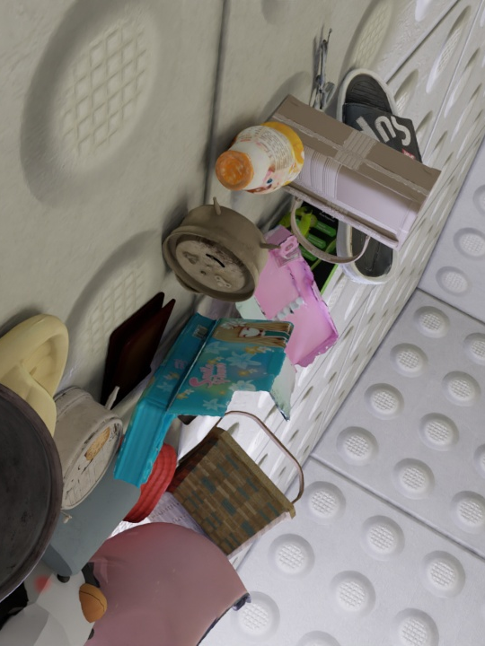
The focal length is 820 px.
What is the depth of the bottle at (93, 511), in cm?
82.2
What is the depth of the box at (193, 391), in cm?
83.5
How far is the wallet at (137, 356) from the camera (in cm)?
80.4
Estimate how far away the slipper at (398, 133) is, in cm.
100.4
